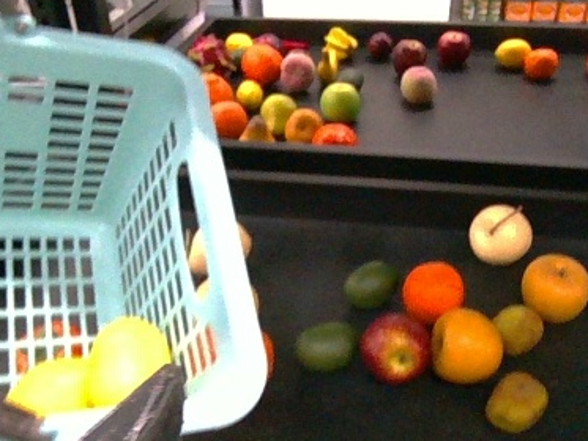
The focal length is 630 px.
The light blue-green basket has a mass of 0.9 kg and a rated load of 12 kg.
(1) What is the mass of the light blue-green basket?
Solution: 0.9 kg
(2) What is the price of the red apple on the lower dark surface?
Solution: The price of the apple cannot be determined from the photo.
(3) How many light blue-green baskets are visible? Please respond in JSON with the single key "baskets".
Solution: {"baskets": 1}
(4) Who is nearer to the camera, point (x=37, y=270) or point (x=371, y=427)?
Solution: Point (x=37, y=270)
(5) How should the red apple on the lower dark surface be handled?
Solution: It should be grasped gently and evenly around its sides to avoid bruising it.
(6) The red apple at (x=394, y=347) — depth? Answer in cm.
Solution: 69.5 centimeters
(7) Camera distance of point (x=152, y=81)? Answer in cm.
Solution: 48.7 centimeters
